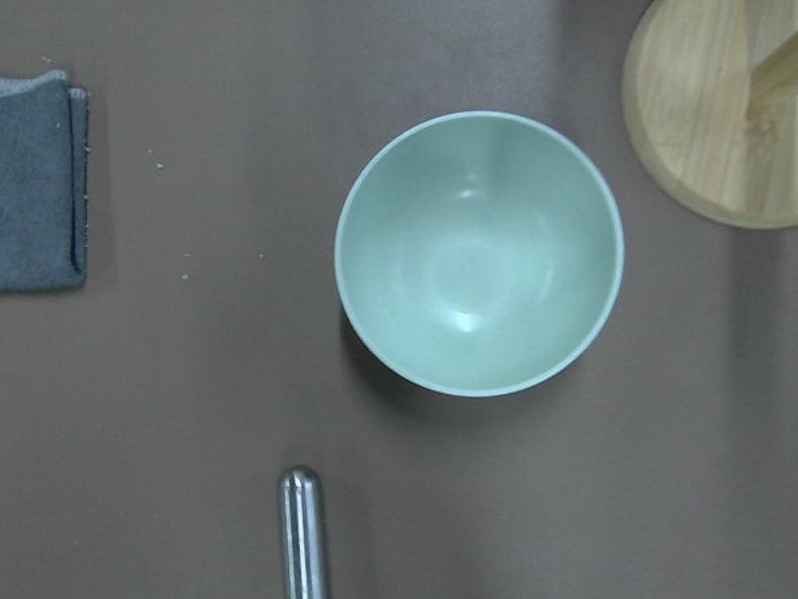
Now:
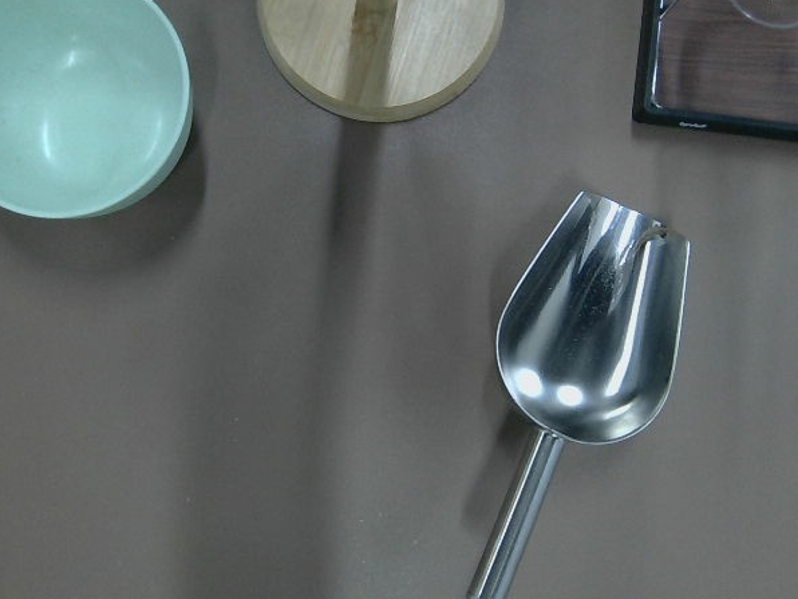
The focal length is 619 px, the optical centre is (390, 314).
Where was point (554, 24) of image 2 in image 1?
out of view
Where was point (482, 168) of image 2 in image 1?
out of view
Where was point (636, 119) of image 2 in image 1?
out of view
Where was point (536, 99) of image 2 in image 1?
out of view
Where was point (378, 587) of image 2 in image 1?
out of view
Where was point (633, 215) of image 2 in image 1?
out of view
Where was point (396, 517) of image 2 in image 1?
out of view
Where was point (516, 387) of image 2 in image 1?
out of view
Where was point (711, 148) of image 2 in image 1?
out of view
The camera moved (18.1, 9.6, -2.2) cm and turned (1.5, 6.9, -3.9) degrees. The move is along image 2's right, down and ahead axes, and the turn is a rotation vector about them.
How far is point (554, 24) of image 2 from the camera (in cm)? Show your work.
Same point in image 1: out of view, so can't triangulate
Depth by eye: about 38.7 cm
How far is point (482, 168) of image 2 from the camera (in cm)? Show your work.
Same point in image 1: out of view, so can't triangulate
Depth by eye: about 38.0 cm
